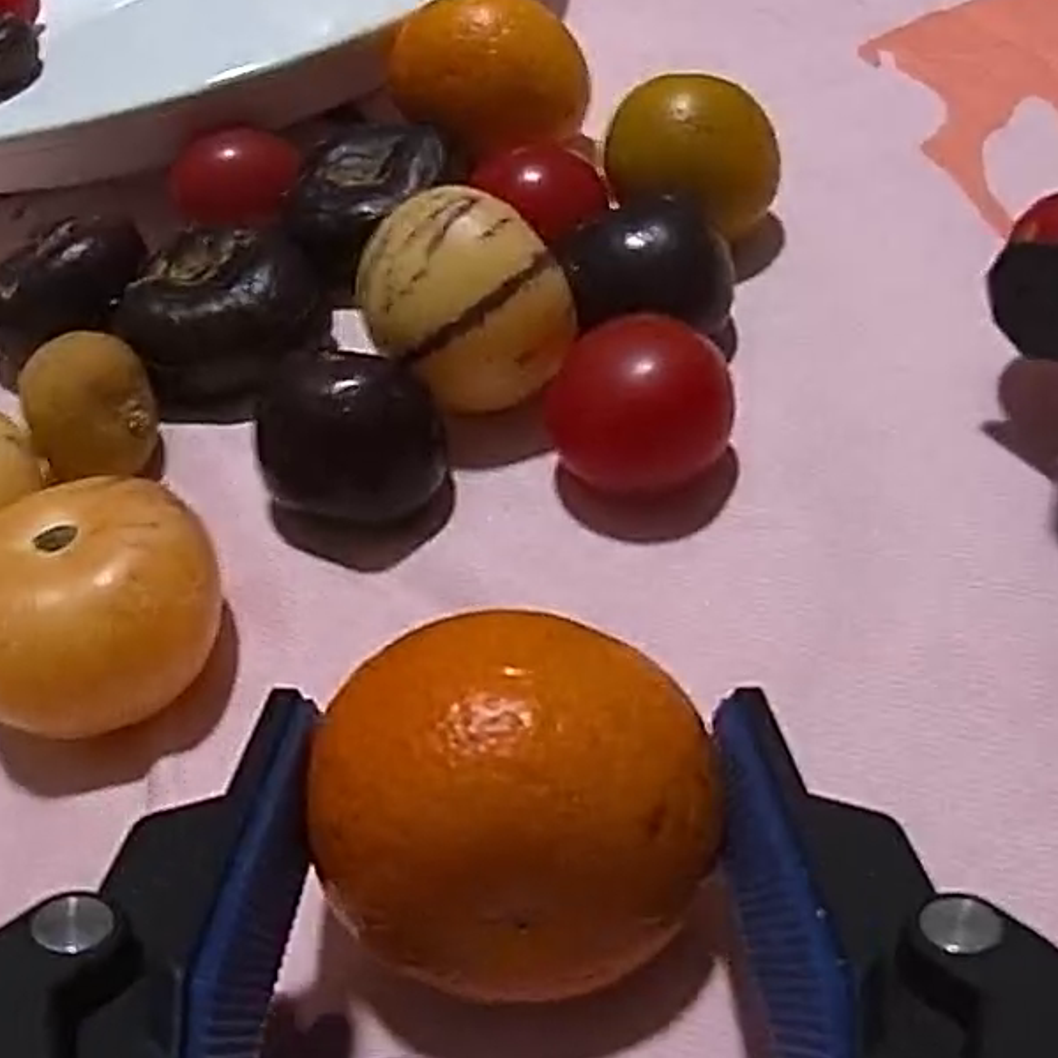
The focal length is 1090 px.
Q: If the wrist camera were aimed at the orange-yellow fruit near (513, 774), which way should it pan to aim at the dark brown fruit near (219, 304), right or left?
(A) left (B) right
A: A
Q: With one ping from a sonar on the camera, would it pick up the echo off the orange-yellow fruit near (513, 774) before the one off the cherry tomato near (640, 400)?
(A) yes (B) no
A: A
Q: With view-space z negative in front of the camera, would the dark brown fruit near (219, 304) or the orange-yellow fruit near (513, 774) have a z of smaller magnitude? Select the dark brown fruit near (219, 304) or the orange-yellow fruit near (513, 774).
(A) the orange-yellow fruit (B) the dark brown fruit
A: A
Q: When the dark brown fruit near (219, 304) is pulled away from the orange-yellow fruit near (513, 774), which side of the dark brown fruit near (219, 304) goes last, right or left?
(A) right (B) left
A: A
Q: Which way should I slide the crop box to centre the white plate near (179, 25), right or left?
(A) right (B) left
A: B
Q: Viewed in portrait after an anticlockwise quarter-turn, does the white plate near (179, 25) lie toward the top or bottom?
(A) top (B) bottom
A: B
